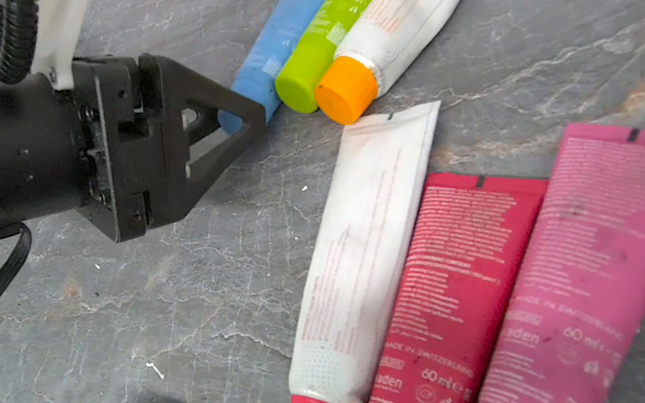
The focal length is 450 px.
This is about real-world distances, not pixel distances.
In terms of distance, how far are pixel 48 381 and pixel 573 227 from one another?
283mm

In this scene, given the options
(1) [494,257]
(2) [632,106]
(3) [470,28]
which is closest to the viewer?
(1) [494,257]

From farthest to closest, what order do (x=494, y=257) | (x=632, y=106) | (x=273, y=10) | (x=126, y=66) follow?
(x=273, y=10)
(x=632, y=106)
(x=494, y=257)
(x=126, y=66)

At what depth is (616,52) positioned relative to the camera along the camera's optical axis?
225 millimetres

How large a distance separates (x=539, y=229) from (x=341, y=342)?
8.4 centimetres

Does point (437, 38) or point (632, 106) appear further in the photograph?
point (437, 38)

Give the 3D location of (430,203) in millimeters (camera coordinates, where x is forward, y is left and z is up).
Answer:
(208, -45, -2)

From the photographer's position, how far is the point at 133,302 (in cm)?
25.2

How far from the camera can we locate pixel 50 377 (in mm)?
247

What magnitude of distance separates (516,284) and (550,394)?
0.040 m

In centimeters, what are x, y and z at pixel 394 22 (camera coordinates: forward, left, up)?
(24.8, -3.4, 8.4)

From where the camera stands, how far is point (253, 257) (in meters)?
0.238

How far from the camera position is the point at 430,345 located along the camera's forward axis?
0.168m

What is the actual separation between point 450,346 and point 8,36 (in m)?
0.177

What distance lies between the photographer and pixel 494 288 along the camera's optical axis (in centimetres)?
17.6

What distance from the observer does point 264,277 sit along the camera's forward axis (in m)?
0.230

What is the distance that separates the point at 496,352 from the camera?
0.529ft

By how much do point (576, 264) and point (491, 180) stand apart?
0.166ft

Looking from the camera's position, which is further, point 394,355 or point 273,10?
point 273,10

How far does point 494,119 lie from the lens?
228 mm

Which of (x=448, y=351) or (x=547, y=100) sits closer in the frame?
(x=448, y=351)

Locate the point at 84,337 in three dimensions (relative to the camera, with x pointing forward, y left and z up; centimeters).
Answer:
(25.3, 14.9, -7.9)

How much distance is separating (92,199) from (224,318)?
89mm
